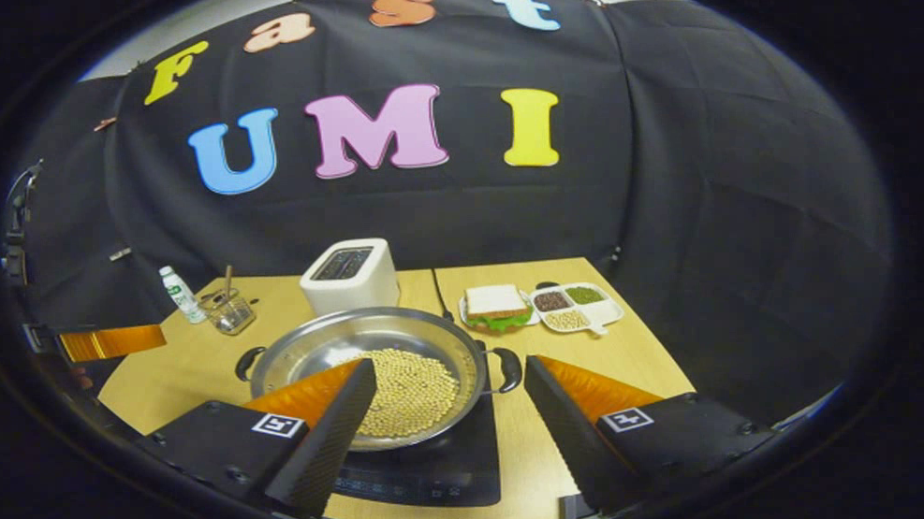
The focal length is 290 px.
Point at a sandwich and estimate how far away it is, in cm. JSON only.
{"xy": [496, 307], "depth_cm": 44.4}
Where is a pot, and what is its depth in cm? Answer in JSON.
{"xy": [351, 332], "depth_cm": 38.7}
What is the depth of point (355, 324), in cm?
38.7
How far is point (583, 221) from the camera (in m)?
0.750
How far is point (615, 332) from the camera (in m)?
0.399
